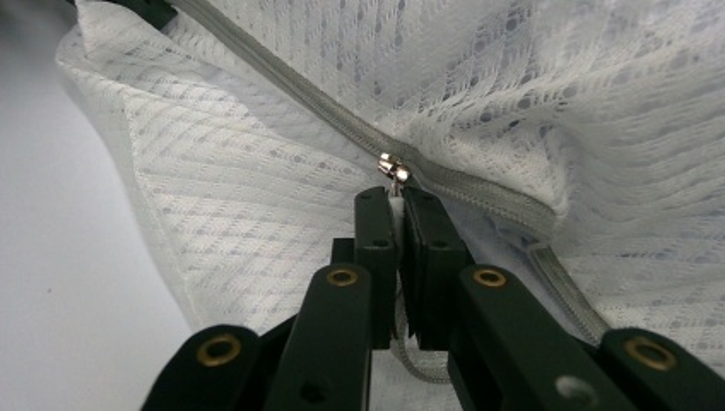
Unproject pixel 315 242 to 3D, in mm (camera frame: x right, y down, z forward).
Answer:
(-16, 13, 132)

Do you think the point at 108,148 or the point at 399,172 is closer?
the point at 399,172

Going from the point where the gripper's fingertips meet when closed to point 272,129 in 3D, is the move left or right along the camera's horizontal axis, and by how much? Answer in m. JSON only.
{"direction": "left", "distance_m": 0.043}

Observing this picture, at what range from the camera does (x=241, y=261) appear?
0.441 ft

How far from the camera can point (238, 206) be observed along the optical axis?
134 mm

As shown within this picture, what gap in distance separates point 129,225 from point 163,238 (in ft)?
0.05

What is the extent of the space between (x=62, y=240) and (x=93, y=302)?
2.7 centimetres

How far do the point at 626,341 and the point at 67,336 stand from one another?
159mm

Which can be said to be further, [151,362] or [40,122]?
[40,122]

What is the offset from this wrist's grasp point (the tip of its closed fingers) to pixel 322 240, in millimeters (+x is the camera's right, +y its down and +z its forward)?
(-23, 6, 20)

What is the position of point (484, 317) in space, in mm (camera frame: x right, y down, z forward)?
(20, 18, 60)

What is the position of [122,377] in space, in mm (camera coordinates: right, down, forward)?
(-79, 57, 122)

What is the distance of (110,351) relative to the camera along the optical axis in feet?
0.41

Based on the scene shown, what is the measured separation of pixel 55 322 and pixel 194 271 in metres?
0.05

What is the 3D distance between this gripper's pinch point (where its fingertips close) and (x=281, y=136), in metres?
0.06

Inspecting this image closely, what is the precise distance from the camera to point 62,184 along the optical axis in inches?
5.63

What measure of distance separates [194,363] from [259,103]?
0.380 feet

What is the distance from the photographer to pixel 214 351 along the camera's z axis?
57 millimetres

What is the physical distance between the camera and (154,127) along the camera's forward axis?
0.462ft

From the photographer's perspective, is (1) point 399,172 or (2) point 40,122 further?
(2) point 40,122

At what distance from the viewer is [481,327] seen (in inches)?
2.38

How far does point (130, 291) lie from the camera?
0.427 feet

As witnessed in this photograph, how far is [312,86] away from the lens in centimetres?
12.9

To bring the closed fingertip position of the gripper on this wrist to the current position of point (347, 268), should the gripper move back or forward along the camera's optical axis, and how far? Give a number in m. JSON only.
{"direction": "back", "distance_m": 0.040}

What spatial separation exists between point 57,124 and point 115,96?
3.1 cm
